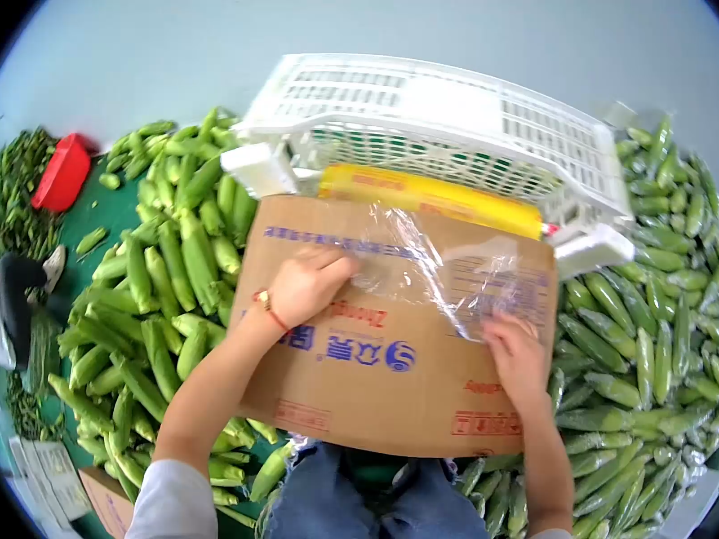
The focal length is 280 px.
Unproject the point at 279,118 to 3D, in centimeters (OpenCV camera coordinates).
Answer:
(-9.9, -18.3, 29.0)

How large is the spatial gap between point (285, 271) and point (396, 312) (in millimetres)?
151

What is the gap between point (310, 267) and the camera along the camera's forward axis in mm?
314

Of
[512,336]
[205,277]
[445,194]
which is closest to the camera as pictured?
[512,336]

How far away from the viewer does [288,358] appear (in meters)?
0.35

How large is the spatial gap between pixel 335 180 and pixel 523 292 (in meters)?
0.36

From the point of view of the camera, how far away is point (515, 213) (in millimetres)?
430

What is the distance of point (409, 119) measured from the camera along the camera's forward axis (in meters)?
0.27

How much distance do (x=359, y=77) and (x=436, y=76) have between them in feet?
0.34

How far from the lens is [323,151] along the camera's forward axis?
538 millimetres

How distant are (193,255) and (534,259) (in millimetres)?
693

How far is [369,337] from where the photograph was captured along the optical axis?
1.154 ft

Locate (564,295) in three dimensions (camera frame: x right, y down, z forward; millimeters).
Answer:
(543, 71, 587)

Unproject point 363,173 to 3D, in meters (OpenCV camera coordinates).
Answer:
(0.006, -0.173, 0.480)

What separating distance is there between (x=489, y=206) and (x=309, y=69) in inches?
14.52

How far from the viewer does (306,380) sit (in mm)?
335

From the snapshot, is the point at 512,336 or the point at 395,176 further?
the point at 395,176

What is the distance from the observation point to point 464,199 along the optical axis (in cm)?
45.0

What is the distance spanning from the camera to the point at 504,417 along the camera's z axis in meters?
0.31

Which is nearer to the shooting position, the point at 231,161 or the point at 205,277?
the point at 231,161

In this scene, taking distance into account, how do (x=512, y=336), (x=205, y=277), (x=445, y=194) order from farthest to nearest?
1. (x=205, y=277)
2. (x=445, y=194)
3. (x=512, y=336)

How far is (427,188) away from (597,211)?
29.4cm
